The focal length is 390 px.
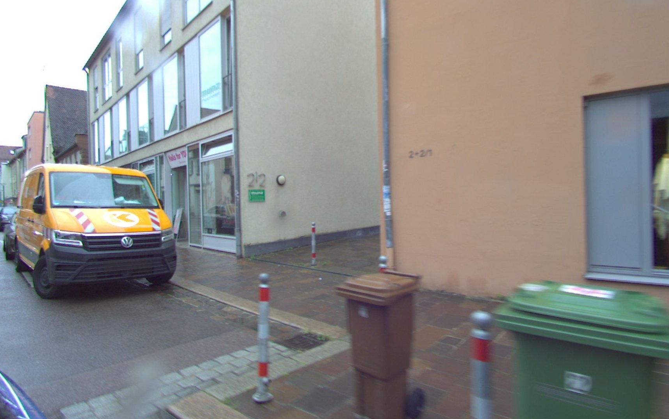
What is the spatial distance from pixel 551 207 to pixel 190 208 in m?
10.2

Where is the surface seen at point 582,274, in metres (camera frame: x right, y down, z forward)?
(3.13, 0.79, 5.05)

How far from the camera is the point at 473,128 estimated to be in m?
5.78

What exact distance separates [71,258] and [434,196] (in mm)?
5650

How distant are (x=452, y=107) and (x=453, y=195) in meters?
1.30

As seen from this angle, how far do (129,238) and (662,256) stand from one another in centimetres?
739

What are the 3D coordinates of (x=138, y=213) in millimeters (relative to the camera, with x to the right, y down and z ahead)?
(-3487, 68, 6831)

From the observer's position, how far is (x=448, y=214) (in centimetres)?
606

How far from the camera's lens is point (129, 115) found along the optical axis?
1744 centimetres

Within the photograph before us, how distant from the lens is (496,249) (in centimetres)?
566

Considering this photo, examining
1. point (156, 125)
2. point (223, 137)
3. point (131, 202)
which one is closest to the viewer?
point (131, 202)

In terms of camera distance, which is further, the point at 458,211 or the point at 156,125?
the point at 156,125

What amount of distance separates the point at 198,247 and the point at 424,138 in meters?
8.03

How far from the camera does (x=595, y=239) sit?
5081mm

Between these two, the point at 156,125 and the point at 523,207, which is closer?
the point at 523,207

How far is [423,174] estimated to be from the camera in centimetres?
626

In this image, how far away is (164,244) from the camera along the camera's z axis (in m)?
6.70

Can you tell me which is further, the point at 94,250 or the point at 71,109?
the point at 71,109

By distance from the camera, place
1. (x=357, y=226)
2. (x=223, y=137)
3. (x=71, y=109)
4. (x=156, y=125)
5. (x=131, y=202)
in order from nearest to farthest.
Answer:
(x=131, y=202) → (x=223, y=137) → (x=357, y=226) → (x=156, y=125) → (x=71, y=109)

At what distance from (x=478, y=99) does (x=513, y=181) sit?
1.26 m

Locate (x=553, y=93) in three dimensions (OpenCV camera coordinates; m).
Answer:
(2.87, -1.48, 5.19)

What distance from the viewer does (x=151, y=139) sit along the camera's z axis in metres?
15.1

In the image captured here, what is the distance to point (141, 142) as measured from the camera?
15.4 m
